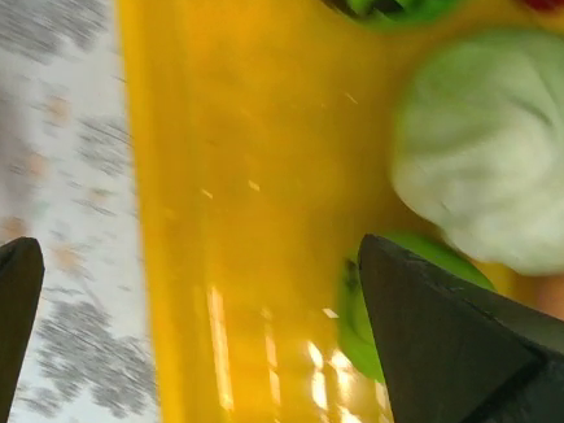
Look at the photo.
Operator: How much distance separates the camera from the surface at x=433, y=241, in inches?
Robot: 10.0 inches.
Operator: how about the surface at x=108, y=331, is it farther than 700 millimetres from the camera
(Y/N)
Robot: N
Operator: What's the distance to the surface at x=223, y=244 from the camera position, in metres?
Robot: 0.304 metres, roughly.
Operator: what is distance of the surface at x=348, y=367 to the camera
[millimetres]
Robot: 304 millimetres, roughly.
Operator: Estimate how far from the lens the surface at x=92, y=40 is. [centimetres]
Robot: Estimated at 30.5 centimetres.
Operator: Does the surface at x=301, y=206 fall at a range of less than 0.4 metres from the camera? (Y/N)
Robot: Y
